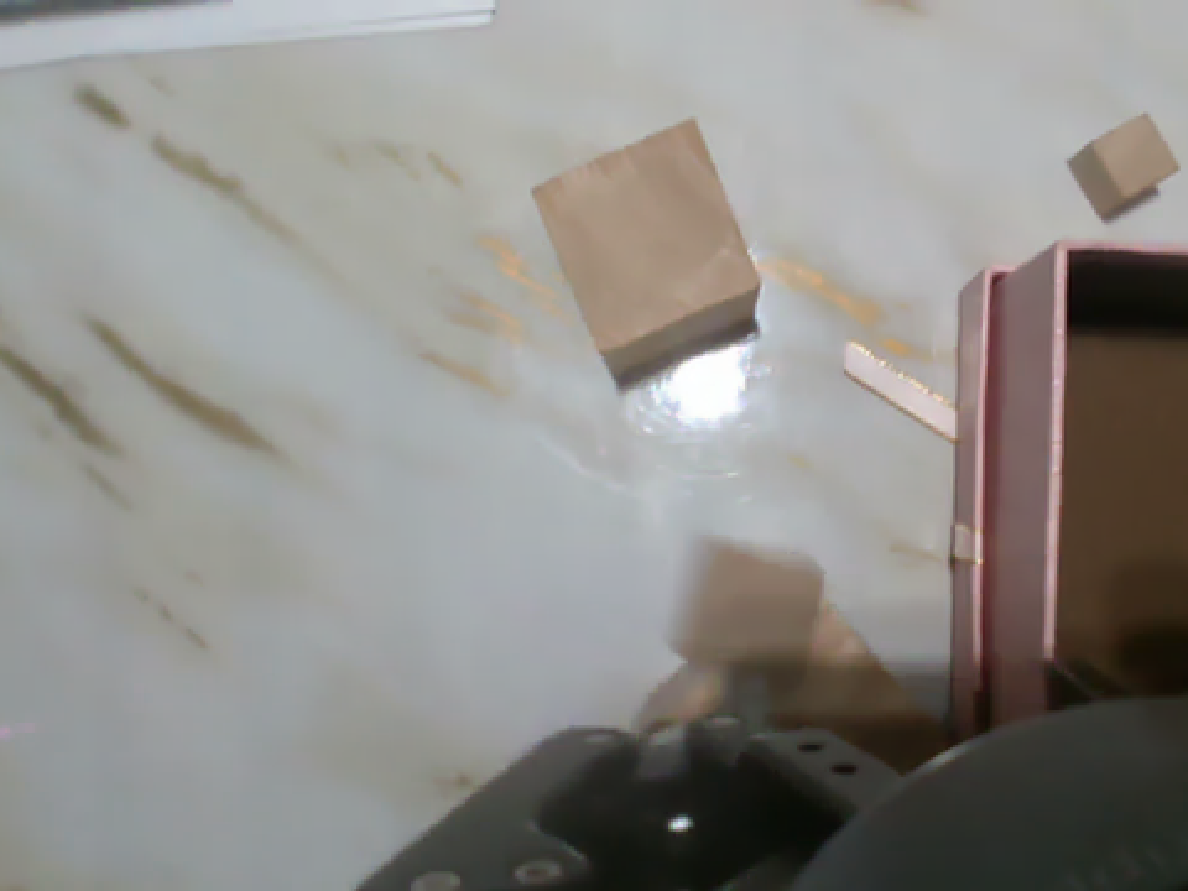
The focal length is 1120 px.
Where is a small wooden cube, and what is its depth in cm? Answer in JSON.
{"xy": [1122, 164], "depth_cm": 32.6}
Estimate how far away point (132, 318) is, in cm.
34.5
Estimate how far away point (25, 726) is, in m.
0.340
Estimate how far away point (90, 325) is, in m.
0.345
